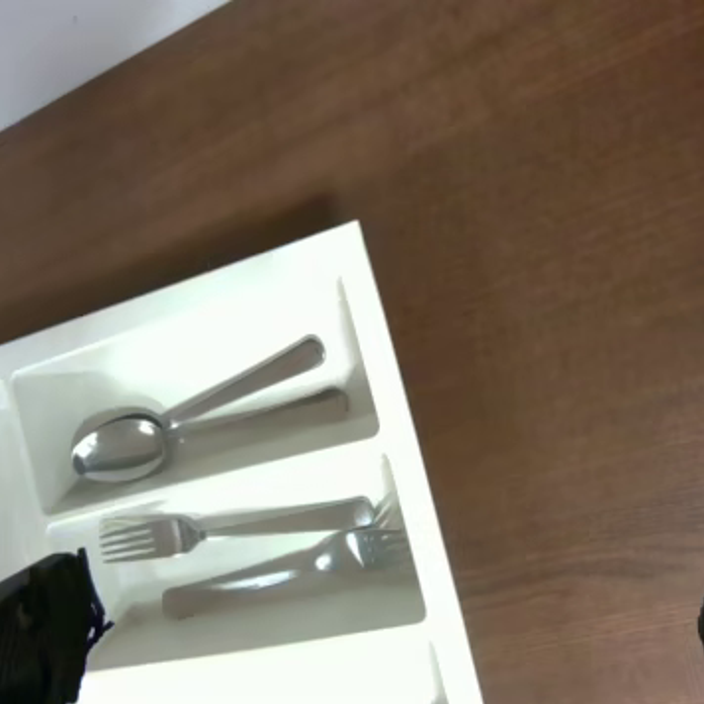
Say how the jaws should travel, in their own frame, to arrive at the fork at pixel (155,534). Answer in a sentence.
Move the gripper 16.3 centimetres left, 21.9 centimetres down and 26.9 centimetres forward.
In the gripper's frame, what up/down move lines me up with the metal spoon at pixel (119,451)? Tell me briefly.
Move 16.4 centimetres down.
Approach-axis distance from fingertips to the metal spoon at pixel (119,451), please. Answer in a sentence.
Projected onto the approach axis, the distance from the fingertips to the metal spoon at pixel (119,451) comes to 28.6 centimetres.
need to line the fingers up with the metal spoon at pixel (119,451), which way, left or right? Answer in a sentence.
In this image, the metal spoon at pixel (119,451) sits on the gripper's left.
